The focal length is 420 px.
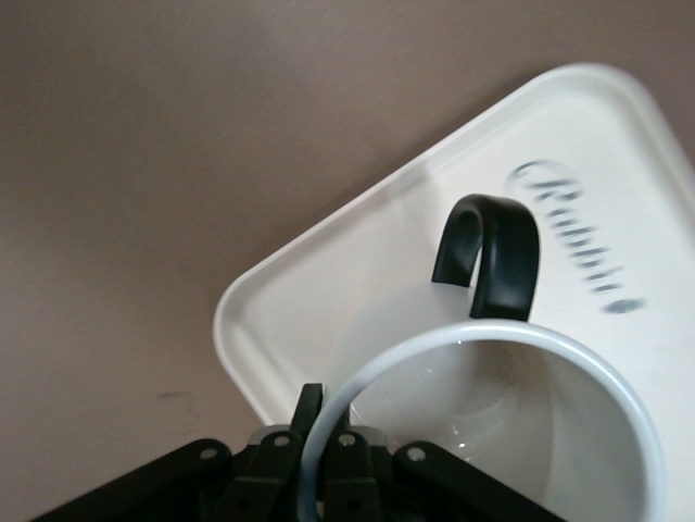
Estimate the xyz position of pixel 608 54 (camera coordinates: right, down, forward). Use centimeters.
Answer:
(11.3, -9.2, 18.3)

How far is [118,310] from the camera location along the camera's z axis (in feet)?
0.71

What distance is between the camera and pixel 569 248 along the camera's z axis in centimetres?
19.2

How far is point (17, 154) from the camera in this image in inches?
8.25

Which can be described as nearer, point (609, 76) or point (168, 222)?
point (609, 76)

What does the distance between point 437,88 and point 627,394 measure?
0.474 feet

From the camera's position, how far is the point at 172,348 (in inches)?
8.59

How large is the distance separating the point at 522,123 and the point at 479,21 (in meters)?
0.05

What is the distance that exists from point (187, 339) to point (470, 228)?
0.509 ft

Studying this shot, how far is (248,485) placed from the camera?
0.09 metres

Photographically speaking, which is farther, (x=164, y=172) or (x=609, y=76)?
(x=164, y=172)

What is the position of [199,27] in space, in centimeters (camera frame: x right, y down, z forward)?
(-7.1, -11.1, 19.4)

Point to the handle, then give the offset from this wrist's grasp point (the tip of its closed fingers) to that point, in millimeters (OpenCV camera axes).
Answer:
(494,262), offset (46, -63, -61)

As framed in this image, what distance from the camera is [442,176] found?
0.628 feet

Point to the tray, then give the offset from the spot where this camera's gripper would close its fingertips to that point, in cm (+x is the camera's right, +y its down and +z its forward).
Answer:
(327, 295), offset (-0.1, -4.8, 3.9)

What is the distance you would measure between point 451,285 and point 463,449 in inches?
2.85

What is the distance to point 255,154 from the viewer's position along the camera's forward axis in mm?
201

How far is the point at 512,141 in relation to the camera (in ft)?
0.61
